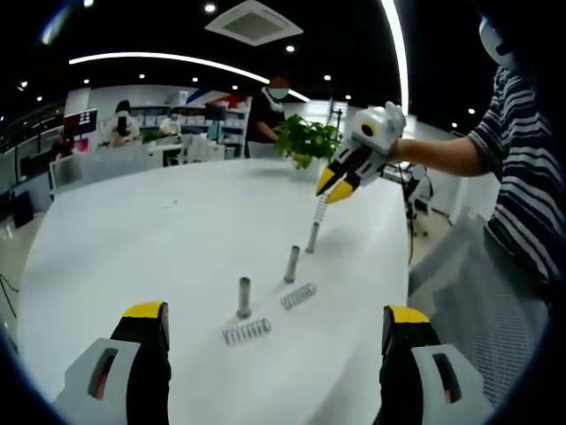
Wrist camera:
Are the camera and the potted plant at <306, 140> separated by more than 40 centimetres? Yes.
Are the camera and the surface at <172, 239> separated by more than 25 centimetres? Yes.
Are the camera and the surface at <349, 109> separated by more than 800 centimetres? No.
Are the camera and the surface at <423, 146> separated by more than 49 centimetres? No.
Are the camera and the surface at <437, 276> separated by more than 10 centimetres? Yes.
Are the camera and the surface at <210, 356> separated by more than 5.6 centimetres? Yes.
